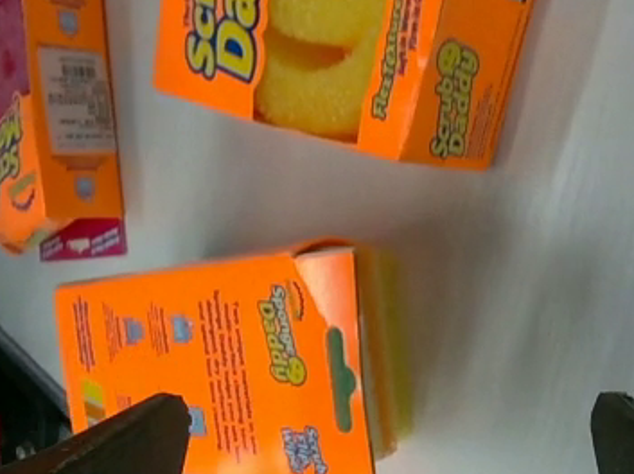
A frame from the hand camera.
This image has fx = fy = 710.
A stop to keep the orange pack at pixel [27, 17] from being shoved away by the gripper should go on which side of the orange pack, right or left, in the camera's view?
left

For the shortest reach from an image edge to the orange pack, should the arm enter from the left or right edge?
left

